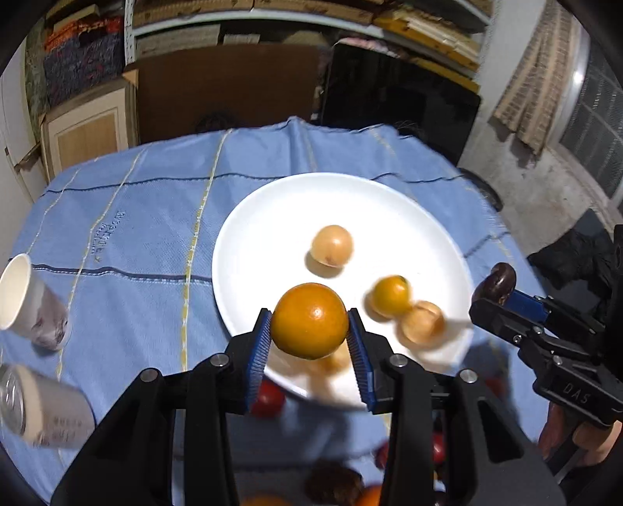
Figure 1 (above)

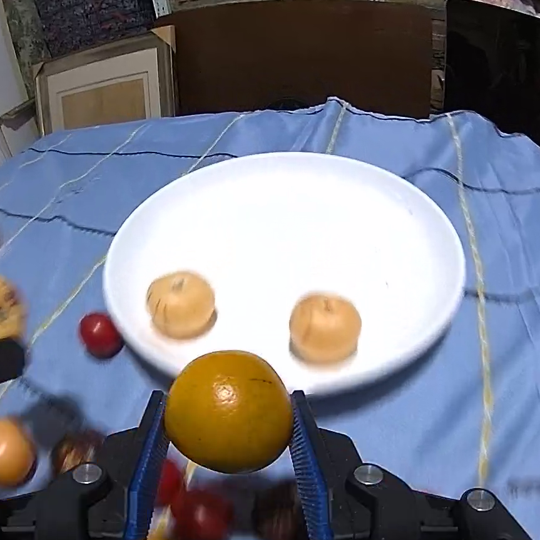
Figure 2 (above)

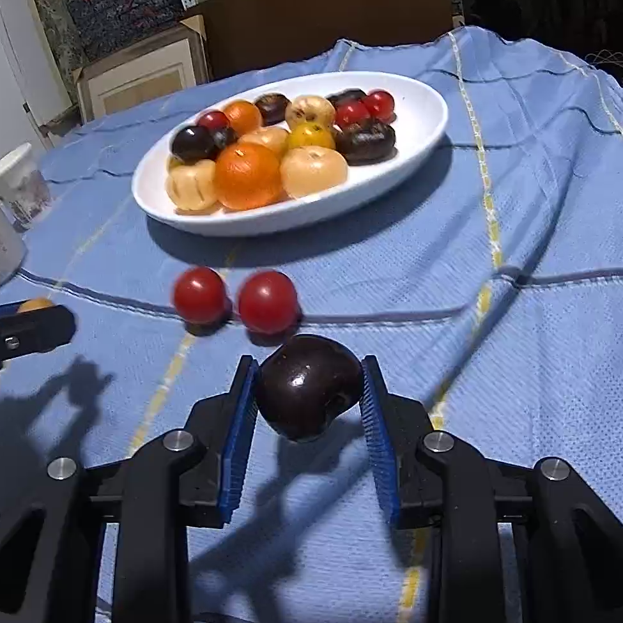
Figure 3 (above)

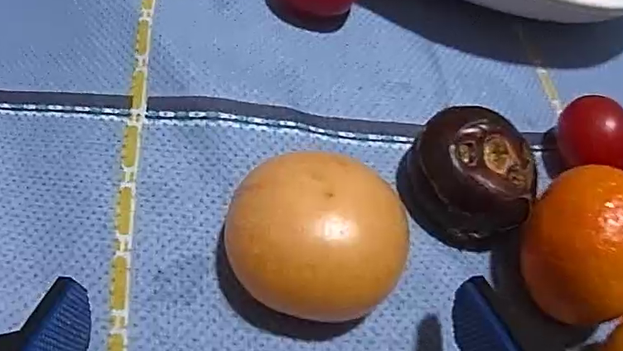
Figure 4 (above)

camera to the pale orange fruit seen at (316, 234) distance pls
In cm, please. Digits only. 10.8
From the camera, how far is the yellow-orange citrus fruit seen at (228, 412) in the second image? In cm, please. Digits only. 10.0
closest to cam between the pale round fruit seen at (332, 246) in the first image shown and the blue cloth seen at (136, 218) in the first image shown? pale round fruit
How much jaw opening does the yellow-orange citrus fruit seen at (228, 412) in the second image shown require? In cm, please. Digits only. 3.7
